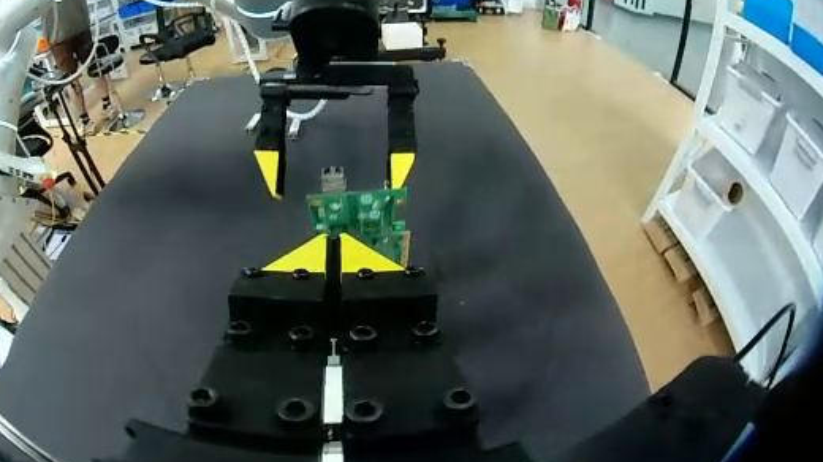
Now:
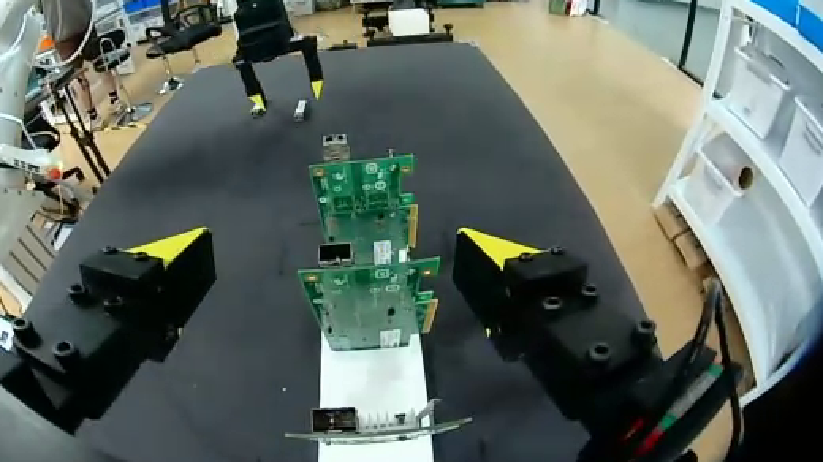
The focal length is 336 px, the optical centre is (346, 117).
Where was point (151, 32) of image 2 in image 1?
[145, 38]
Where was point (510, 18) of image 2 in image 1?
[503, 32]
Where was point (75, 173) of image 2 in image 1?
[66, 177]
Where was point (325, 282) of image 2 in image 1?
moved
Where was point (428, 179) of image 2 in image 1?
[419, 201]
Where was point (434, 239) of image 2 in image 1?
[424, 260]
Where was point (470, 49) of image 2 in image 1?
[463, 69]
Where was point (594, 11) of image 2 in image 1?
[587, 26]
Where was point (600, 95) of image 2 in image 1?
[591, 110]
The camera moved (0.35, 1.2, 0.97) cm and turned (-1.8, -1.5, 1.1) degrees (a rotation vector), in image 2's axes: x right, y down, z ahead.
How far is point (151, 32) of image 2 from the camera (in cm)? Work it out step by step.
In image 1: (145, 38)
Lens distortion: too large to triangulate
Depth ≈ 228.9 cm
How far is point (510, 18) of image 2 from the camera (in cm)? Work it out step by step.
In image 1: (503, 32)
Lens distortion: too large to triangulate
Depth ≈ 314.6 cm
